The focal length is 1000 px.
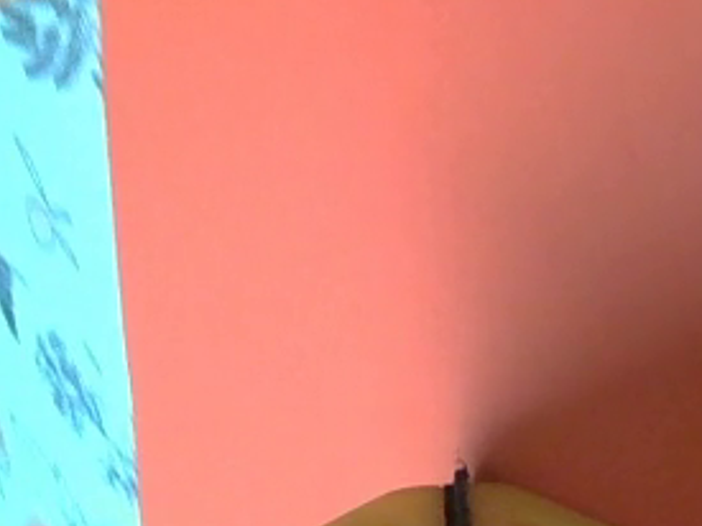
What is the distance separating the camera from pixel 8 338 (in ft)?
0.61

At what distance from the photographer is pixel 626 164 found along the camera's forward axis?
0.07 m

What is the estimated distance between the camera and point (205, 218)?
118 millimetres

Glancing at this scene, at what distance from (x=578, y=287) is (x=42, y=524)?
0.16 metres

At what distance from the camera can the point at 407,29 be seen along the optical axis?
0.08 m

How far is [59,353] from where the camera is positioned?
16.9cm

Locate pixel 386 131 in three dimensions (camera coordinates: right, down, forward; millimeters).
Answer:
(3, -12, 89)

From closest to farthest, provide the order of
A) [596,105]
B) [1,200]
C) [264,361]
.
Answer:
1. [596,105]
2. [264,361]
3. [1,200]

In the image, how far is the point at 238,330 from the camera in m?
0.12

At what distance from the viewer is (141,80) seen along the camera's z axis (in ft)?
0.39

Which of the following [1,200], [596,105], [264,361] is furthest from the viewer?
[1,200]

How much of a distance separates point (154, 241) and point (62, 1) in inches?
1.31

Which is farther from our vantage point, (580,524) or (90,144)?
(90,144)

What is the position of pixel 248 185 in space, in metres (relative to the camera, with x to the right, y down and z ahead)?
(-0.011, -0.009, 0.109)

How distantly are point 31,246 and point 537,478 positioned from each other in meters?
0.10

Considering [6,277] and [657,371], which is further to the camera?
[6,277]

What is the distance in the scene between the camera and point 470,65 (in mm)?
78

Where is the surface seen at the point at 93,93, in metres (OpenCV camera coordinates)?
(-0.033, -0.022, 0.131)

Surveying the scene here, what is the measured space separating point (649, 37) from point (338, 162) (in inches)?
1.49

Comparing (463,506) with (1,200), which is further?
(1,200)

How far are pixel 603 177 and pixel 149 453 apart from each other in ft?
0.33

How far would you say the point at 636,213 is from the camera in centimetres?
7.1

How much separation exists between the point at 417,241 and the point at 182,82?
0.04 metres
